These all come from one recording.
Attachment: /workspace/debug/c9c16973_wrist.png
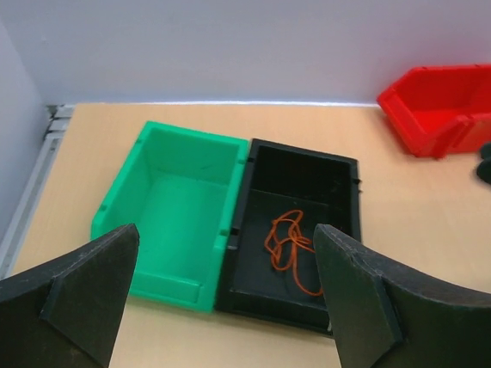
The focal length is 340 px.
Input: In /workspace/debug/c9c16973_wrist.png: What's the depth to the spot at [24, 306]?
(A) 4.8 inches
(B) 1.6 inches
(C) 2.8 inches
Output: (C)
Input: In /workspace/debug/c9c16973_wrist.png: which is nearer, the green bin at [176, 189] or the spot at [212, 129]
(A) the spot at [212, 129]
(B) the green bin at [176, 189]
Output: (B)
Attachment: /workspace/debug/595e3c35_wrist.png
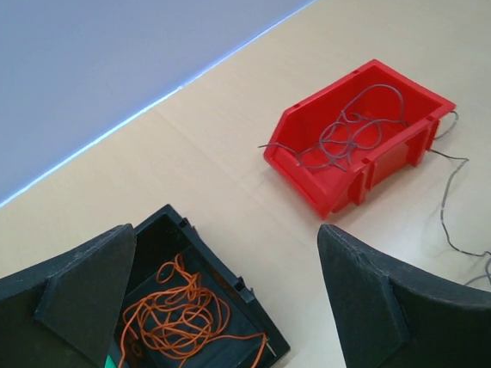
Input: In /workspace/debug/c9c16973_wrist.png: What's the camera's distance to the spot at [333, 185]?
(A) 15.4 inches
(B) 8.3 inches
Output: (A)
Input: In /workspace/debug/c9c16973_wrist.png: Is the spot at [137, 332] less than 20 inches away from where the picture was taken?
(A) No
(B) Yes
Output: (B)
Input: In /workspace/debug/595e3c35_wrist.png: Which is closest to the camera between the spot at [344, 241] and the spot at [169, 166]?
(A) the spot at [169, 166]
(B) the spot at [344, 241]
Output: (B)
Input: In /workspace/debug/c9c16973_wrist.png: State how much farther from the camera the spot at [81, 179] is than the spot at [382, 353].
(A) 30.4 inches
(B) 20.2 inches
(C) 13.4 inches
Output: (C)
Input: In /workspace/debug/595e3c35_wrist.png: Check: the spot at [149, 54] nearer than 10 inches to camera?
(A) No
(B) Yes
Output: (A)
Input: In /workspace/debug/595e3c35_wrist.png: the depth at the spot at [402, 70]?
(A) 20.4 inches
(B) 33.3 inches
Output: (A)
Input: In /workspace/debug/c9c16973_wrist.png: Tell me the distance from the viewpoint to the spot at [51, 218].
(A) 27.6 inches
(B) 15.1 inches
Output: (B)
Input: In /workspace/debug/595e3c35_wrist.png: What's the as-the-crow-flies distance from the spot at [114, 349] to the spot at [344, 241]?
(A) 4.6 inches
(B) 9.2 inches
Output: (B)
